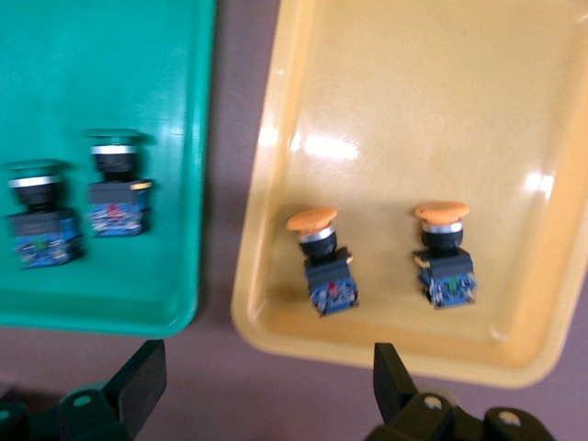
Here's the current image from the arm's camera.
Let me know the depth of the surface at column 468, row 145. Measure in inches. Its depth is about 11.1 inches.
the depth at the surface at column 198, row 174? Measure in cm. Approximately 26.1 centimeters.
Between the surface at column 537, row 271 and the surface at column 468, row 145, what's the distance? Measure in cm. About 12.2 centimeters.
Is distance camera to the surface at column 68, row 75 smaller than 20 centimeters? no
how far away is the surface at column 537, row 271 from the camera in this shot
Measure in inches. About 11.6 inches.
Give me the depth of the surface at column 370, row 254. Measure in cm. 29.5 centimeters or so.
